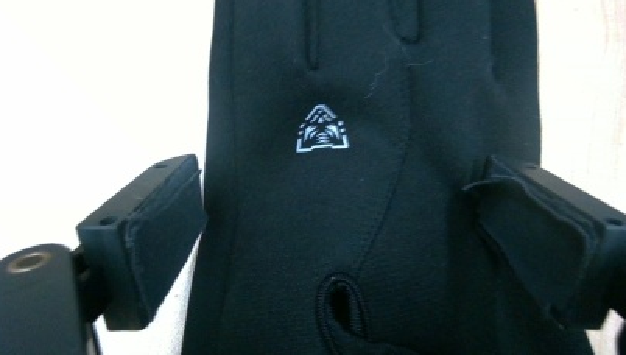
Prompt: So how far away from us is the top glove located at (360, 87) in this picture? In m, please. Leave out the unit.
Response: 0.111

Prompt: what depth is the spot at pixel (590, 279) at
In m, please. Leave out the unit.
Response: 0.064

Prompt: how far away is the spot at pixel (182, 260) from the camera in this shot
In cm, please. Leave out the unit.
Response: 8.5

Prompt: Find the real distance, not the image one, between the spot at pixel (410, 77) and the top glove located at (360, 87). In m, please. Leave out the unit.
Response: 0.017

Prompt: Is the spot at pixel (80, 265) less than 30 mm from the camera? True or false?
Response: False.

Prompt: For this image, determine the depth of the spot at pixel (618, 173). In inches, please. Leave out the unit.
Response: 4.6

